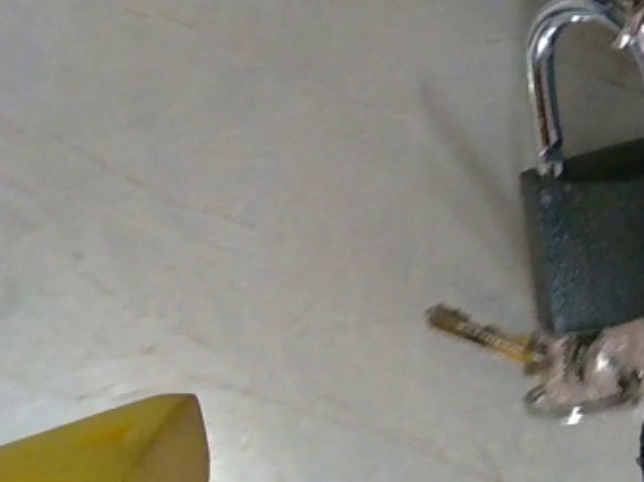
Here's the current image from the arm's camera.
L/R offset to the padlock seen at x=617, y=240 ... right: 3.2 centimeters
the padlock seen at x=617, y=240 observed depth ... 12.4 centimeters
